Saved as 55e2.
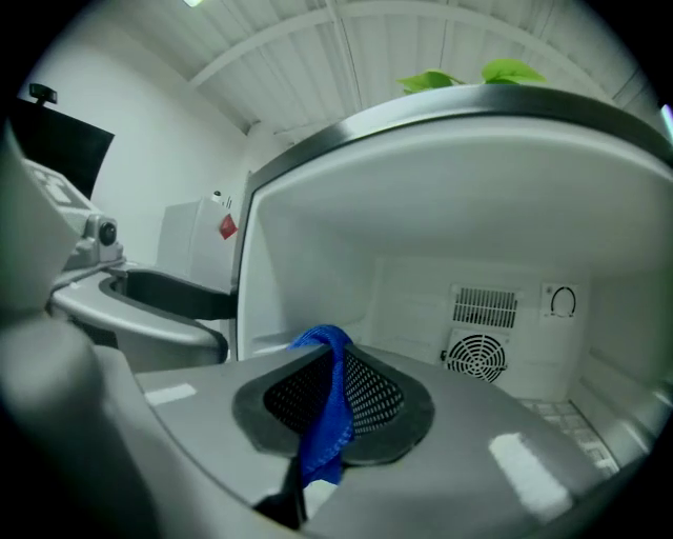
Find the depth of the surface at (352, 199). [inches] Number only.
3.2

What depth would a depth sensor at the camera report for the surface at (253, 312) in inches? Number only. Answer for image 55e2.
4.2

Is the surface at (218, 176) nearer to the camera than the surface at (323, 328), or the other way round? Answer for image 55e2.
surface at (323, 328)

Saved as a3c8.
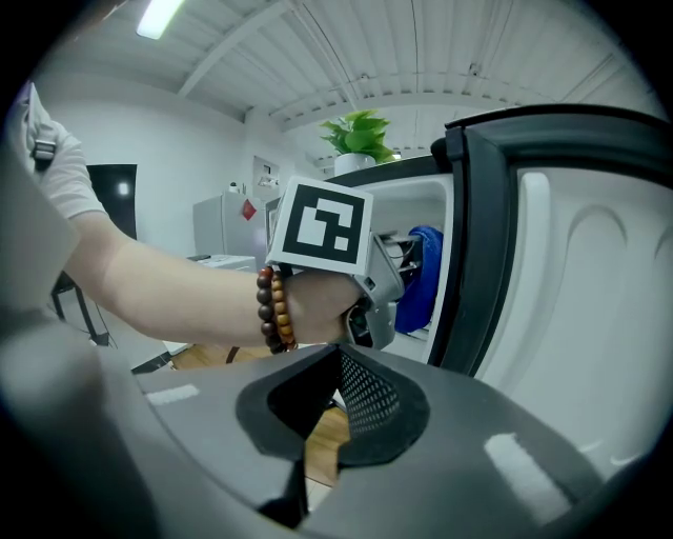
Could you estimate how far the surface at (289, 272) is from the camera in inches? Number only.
5.4

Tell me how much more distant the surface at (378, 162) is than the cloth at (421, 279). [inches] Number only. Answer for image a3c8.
6.2

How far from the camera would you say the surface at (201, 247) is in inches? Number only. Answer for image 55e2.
33.4

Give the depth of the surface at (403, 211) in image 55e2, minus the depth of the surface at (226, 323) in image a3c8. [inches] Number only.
-1.2

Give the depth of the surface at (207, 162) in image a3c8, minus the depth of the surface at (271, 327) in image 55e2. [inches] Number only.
43.5

